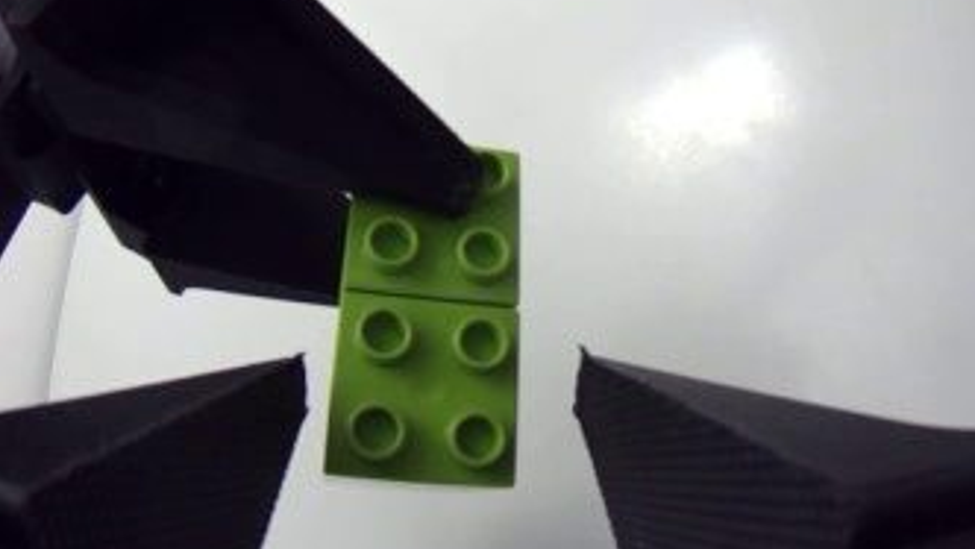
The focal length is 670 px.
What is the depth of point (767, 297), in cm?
20.2
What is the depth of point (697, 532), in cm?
7.8
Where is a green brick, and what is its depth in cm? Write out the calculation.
Pixel: (424, 388)
Endpoints: (334, 382), (516, 398)
Size in the image = √((516 − 334)² + (398 − 382)²) = 183 px
Real size ≈ 3.0 cm
Distance = focal length × real size / size in the image = 670 × 3.0 / 183 = 11.0 cm
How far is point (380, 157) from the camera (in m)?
0.109
